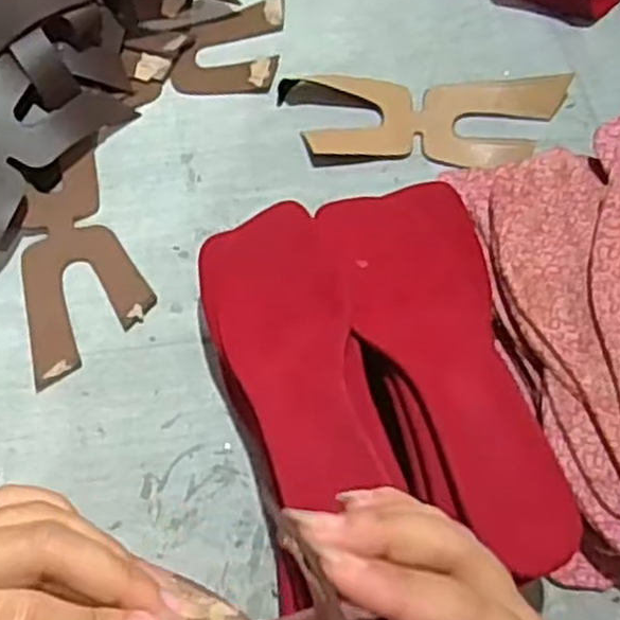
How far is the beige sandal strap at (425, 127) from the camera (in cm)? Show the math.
Opposite edges: (279, 101), (566, 99)
Real size ~ 21.6 cm
Size in pixels = sqrt((566 - 279)**2 + (101 - 99)**2) = 287 px
Focal length ~ 810 px
Depth = focal length * real size / size in pixels = 810 * 21.6 / 287 = 61.0 cm
